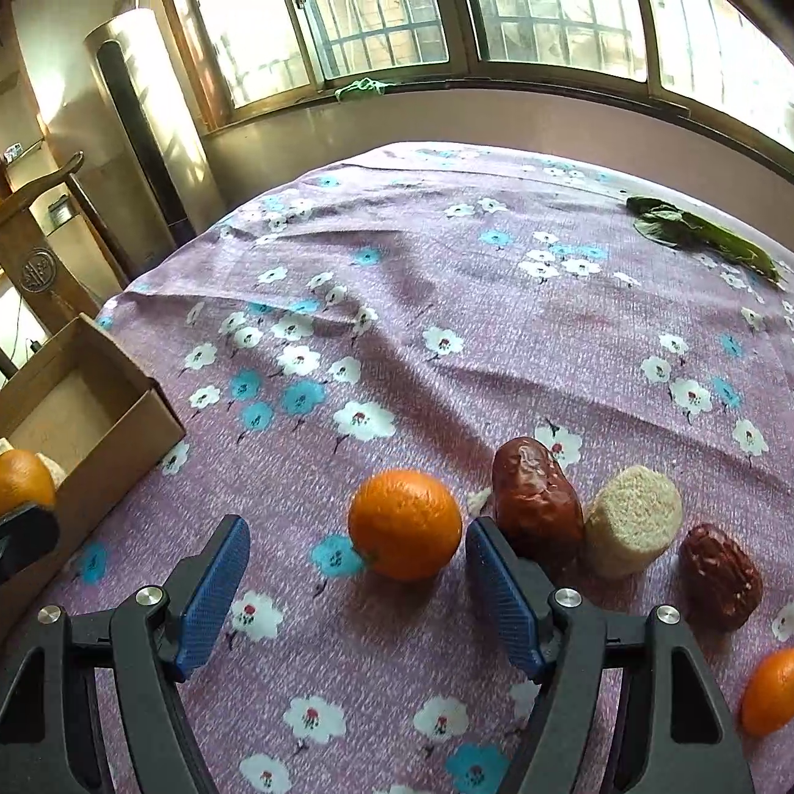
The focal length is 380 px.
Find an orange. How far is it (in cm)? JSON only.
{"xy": [404, 517], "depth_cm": 10.4}
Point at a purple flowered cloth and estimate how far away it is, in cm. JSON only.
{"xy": [411, 304], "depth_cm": 21.0}
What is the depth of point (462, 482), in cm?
13.7
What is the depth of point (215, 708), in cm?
10.0
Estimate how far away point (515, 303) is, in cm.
19.5
